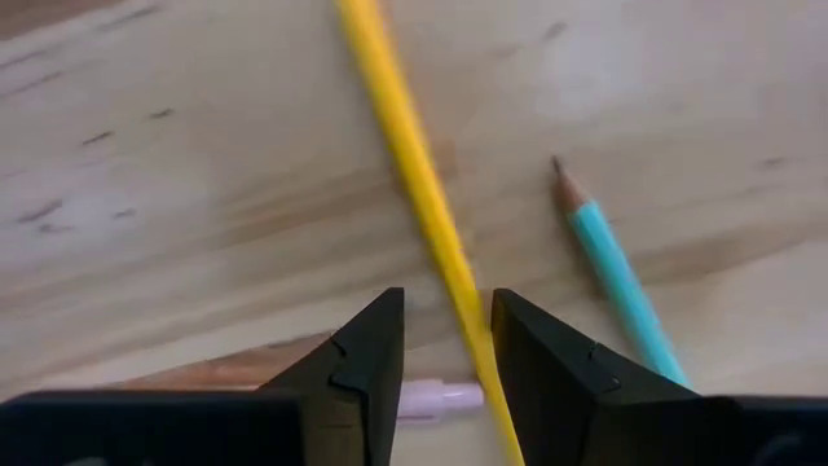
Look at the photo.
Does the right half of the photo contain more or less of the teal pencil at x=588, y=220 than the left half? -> more
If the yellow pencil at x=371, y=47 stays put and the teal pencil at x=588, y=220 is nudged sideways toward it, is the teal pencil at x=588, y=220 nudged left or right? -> left
